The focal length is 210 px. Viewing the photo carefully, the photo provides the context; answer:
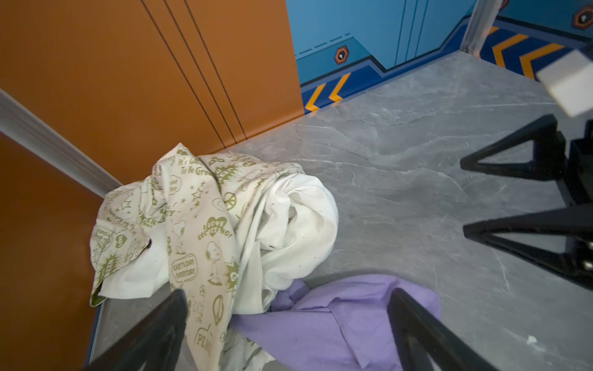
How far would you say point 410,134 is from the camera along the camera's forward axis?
0.520 m

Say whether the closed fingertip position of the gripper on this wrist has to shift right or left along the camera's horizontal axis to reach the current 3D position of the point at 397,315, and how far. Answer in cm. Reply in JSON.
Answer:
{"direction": "right", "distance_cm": 4.7}

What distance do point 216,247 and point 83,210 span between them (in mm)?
465

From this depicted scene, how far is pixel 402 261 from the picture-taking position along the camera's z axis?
14.16 inches

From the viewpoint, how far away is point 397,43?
2.060 ft

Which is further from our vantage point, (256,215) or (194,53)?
(194,53)

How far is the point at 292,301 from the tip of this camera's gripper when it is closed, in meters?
0.272

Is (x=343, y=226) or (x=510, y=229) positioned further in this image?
(x=343, y=226)

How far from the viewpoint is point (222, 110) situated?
0.585m

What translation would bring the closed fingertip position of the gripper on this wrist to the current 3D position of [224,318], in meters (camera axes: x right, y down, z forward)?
(-0.080, 0.105, 0.159)

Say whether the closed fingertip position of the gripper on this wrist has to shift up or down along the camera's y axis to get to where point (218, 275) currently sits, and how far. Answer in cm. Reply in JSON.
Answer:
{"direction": "down", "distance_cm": 6.9}

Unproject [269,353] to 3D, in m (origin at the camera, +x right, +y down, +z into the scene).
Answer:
(-0.030, 0.224, 0.289)

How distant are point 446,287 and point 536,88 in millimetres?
561

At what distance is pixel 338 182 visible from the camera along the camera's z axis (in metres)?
0.484

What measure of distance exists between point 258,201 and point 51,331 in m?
0.430

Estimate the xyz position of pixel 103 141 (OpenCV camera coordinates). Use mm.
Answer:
(-482, -99, 532)

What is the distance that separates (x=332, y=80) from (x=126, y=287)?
26.89 inches

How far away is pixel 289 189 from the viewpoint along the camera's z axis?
355 mm

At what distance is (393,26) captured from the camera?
587 millimetres

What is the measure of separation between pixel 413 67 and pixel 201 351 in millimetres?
892

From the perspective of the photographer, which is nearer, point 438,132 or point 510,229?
point 510,229

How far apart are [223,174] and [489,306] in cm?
46.7

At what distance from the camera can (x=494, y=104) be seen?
0.518 m

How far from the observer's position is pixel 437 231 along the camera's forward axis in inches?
14.79

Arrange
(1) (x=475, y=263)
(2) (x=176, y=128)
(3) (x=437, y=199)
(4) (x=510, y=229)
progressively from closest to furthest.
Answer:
1. (4) (x=510, y=229)
2. (1) (x=475, y=263)
3. (3) (x=437, y=199)
4. (2) (x=176, y=128)

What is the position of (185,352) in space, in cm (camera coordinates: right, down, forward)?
(-17.7, 26.7, 34.8)

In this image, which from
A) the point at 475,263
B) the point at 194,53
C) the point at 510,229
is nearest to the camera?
the point at 510,229
